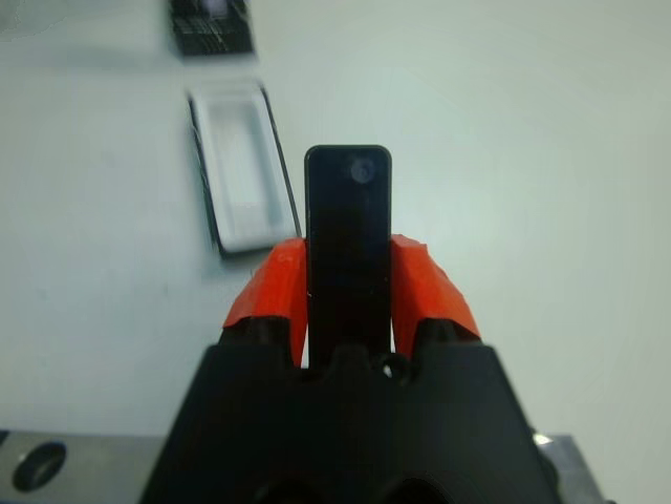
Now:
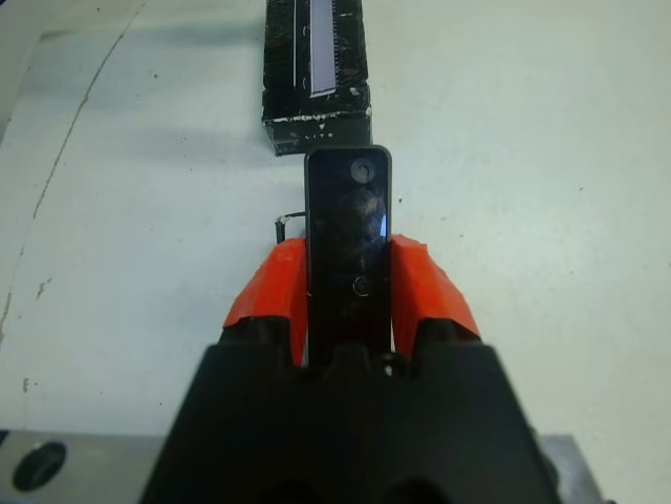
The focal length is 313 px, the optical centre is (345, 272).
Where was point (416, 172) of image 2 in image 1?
[297, 84]
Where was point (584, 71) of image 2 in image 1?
[408, 26]
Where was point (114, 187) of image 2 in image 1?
[41, 88]
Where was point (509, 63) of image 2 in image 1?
[359, 17]
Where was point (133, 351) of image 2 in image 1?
[72, 209]
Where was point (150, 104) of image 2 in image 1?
[70, 25]
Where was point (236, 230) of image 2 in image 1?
[157, 119]
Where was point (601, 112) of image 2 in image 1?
[417, 53]
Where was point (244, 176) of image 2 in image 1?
[161, 81]
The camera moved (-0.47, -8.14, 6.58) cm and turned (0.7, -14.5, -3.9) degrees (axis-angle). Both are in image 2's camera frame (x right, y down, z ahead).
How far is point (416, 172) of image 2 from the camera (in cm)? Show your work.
In image 1: (297, 84)
Lens distortion: small
Corrected for the turn = (297, 84) rotated by (-0.7, 14.5, 3.9) degrees = (389, 89)
Parallax in y = 89 - 172 = -83 px
Pixels from centre = 89 - 272 = -183 px
Depth = (focal length * move down - pixels from centre * move ahead) / parallax = (313 * (-8.14) - (-183) * 6.58) / (-83) = (-2547.82 - (-1204.14)) / (-83) = -1343.68 / (-83) = 16.2 cm
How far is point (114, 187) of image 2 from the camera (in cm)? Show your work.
In image 1: (41, 88)
Lens distortion: too large to triangulate
Estimated depth: about 17.8 cm
